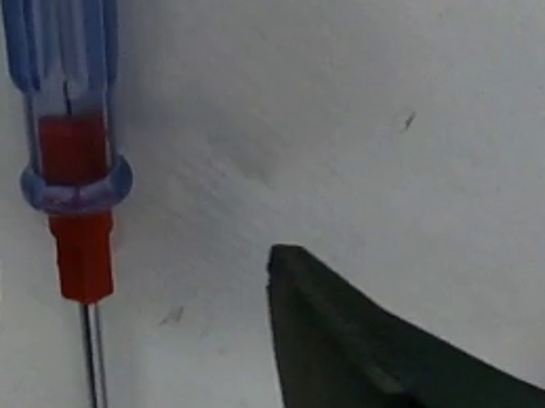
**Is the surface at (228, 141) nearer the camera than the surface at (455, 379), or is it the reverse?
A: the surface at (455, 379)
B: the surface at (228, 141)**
A

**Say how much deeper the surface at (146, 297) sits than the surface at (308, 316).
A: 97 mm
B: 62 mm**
B

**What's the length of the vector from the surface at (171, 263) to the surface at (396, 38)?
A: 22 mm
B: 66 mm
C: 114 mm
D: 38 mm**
B

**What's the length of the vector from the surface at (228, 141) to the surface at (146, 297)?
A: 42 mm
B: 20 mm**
A

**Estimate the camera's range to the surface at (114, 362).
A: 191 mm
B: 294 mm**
A

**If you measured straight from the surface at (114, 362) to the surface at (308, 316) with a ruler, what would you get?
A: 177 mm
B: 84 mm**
B

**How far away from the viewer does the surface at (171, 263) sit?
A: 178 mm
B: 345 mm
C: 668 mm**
A

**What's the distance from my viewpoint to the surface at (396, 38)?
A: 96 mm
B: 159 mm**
B

